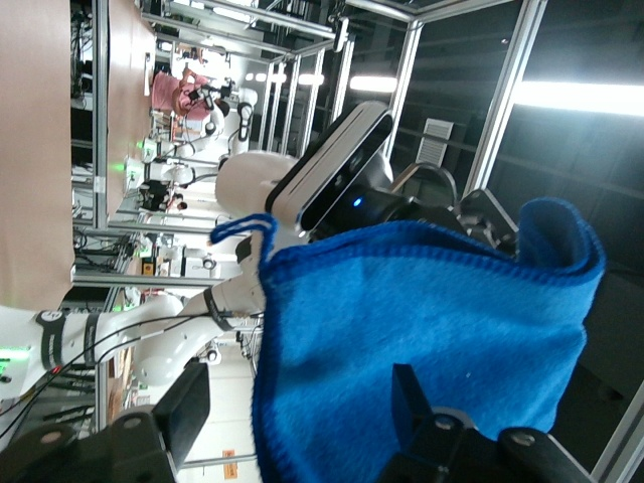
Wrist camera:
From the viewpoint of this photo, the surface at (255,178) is 349 mm away.
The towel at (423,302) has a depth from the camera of 165 mm.
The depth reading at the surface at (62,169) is 1230 mm.
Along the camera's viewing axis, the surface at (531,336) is 178 mm out.
